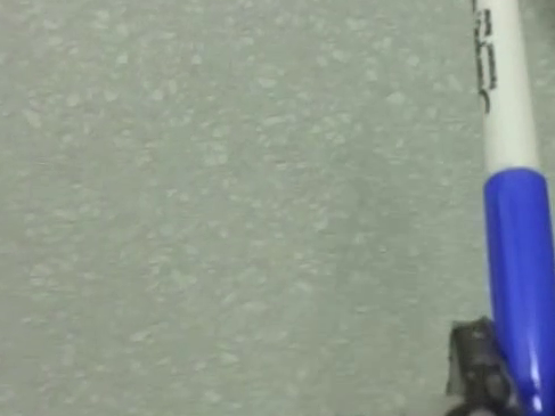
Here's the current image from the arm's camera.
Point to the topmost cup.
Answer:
No topmost cup in view.
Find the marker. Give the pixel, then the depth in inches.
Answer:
(509, 133), 7.0 inches
